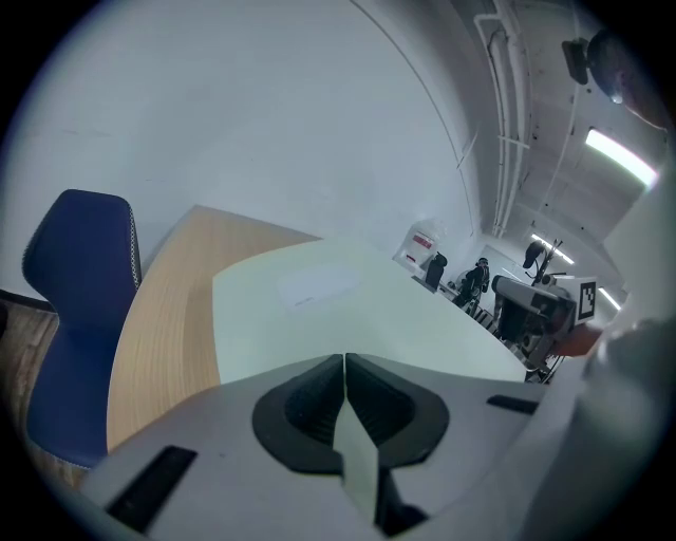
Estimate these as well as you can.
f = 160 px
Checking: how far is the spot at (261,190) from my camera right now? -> 26 in.
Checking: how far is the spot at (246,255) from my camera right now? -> 15 in.
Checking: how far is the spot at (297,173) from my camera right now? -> 27 in.
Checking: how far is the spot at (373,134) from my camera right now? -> 30 in.
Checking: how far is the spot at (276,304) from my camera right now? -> 6 in.
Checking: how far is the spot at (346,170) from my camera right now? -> 32 in.
